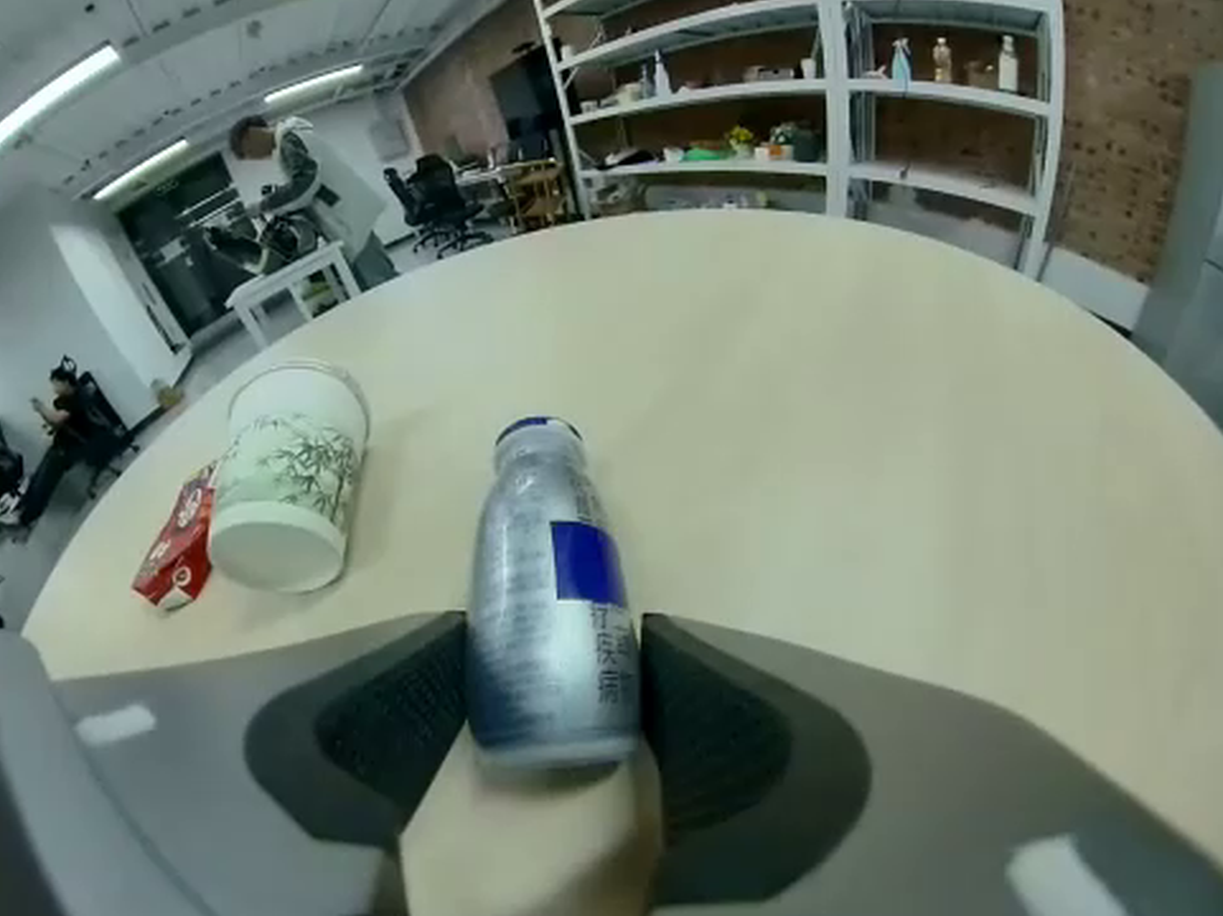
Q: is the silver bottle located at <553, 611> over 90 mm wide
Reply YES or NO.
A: NO.
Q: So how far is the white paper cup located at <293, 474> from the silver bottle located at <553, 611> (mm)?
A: It's about 121 mm.
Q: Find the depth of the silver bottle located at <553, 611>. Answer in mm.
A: Around 88 mm.
